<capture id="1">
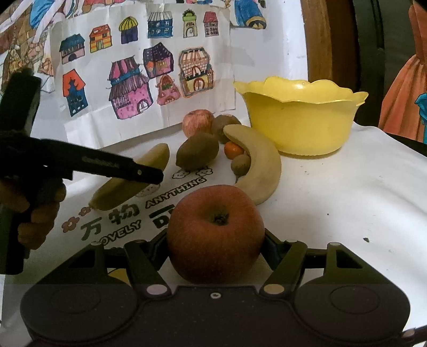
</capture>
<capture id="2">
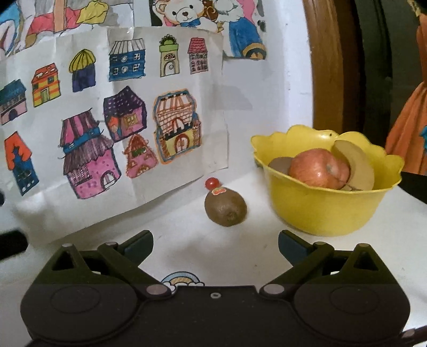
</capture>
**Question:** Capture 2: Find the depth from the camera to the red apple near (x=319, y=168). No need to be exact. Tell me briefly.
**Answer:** I'd estimate 201 millimeters.

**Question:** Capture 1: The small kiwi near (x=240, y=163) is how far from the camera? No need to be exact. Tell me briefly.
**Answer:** The camera is 261 millimeters from the small kiwi near (x=240, y=163).

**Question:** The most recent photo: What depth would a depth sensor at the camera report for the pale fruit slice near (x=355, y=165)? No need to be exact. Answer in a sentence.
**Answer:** The camera is 238 millimeters from the pale fruit slice near (x=355, y=165).

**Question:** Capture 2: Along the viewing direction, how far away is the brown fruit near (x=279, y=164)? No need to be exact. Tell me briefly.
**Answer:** Maybe 255 millimeters.

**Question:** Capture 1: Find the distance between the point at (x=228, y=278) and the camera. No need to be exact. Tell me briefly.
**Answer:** 103 millimeters, roughly.

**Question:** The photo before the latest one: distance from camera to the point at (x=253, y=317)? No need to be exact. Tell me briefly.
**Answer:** About 44 millimeters.

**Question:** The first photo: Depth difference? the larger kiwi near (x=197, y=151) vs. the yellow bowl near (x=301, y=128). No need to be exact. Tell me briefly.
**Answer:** Around 41 millimeters, I think.

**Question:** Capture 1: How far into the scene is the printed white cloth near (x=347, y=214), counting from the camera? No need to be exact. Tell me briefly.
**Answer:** Approximately 184 millimeters.

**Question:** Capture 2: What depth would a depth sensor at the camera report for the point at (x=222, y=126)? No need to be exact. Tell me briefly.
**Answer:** Somewhere near 353 millimeters.

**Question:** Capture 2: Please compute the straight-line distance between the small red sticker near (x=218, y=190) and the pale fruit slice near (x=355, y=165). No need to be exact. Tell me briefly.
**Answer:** About 206 millimeters apart.

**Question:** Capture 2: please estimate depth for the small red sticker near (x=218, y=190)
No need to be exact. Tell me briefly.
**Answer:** Looks like 277 millimeters.

